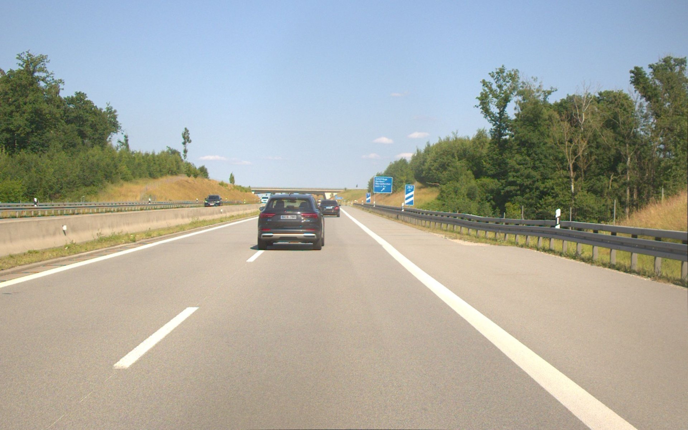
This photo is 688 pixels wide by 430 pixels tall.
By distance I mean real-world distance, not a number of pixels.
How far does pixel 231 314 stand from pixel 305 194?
1729 centimetres

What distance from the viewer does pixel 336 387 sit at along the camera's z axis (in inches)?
391

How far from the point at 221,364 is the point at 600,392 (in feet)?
11.4

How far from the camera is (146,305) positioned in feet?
56.2

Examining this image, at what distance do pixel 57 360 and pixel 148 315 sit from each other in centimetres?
426

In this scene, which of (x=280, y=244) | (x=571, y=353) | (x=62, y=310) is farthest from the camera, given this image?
(x=280, y=244)

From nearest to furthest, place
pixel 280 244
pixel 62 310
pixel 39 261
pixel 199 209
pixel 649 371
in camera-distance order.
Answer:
pixel 649 371 → pixel 62 310 → pixel 39 261 → pixel 280 244 → pixel 199 209

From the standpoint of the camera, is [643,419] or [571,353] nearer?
[643,419]

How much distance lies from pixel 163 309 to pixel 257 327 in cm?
251

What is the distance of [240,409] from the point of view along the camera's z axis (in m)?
8.83

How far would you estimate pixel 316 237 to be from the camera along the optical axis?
32.3 metres

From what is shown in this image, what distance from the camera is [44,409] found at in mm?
8773

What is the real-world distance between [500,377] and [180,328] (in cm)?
486

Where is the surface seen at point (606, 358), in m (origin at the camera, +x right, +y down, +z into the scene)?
(2.55, 1.42, 11.84)

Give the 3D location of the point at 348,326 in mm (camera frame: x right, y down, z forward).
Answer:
(79, 1373, 14593)

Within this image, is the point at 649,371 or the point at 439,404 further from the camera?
the point at 649,371

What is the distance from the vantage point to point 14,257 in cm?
2694

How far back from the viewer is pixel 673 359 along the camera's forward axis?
38.6 feet

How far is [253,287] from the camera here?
68.2ft

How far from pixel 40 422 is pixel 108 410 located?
2.20 ft

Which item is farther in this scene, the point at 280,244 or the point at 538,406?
the point at 280,244

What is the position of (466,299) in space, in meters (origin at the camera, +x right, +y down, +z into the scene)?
(1.90, 1.34, 18.67)

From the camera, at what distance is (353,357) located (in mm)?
11833
